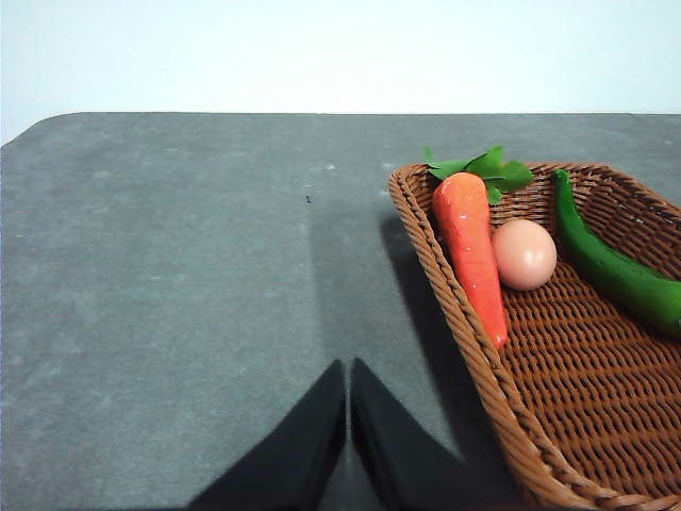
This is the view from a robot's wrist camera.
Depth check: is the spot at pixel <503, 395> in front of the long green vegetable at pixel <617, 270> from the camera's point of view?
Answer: yes
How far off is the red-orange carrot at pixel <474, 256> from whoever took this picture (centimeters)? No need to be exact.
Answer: 32
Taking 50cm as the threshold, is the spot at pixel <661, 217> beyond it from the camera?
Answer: no
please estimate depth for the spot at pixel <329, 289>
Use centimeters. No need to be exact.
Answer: 36
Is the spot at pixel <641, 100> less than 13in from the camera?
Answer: no
